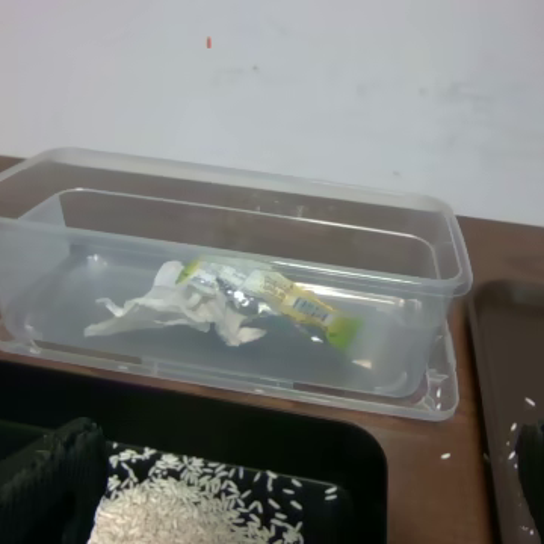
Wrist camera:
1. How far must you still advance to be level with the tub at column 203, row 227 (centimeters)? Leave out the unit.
31.2
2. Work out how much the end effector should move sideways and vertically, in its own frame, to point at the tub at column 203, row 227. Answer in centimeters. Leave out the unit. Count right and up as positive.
-9.1, -7.3
